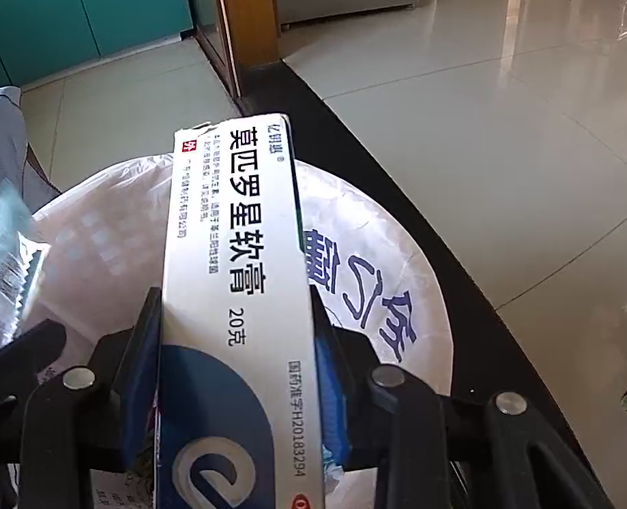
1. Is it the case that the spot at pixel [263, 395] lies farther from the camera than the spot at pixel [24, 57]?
nope
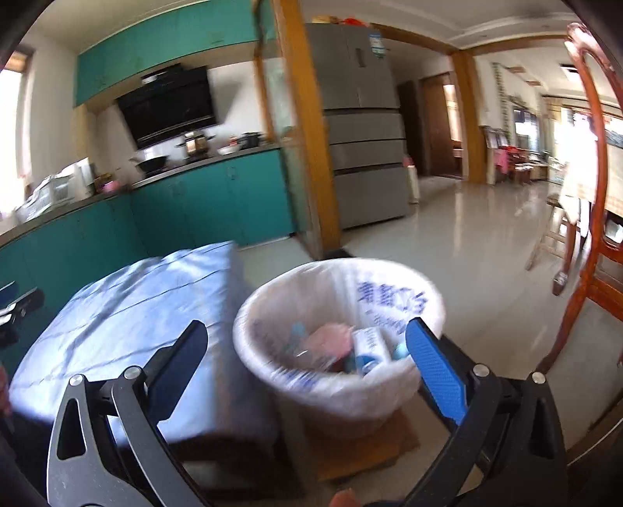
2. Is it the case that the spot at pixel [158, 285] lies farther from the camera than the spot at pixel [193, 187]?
nope
